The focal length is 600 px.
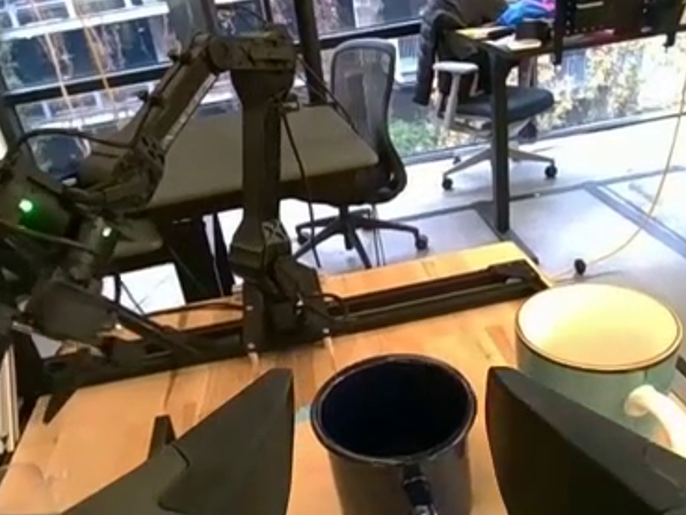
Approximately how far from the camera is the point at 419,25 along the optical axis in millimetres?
3837

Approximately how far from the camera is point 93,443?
2.397ft

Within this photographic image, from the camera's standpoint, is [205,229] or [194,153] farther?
[194,153]

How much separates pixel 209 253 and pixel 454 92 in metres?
2.823

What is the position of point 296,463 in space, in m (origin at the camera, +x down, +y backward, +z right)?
(0.161, -0.459, -0.036)

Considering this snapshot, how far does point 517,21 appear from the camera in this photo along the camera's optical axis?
2727 millimetres

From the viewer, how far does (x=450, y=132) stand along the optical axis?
383.1 centimetres

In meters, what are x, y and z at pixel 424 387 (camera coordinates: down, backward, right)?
(0.088, -0.402, 0.055)

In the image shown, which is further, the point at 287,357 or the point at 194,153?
the point at 194,153

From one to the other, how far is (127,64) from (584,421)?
12.786 feet

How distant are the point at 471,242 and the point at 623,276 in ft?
2.457

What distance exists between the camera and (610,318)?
14.49 inches

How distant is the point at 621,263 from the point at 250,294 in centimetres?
242.0

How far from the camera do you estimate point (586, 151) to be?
4.089 m

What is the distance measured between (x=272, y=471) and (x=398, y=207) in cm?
359.8

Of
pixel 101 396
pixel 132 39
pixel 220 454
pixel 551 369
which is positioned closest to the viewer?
pixel 220 454

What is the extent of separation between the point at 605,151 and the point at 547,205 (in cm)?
89.6

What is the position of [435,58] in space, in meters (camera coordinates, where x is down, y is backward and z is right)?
(-1.186, -3.661, 0.556)

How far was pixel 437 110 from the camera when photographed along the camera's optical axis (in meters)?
3.774

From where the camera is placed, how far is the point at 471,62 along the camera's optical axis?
11.553 ft

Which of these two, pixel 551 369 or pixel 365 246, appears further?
pixel 365 246

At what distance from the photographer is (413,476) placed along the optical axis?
0.330 m

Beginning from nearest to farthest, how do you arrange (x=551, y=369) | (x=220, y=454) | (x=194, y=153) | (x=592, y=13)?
(x=220, y=454)
(x=551, y=369)
(x=194, y=153)
(x=592, y=13)
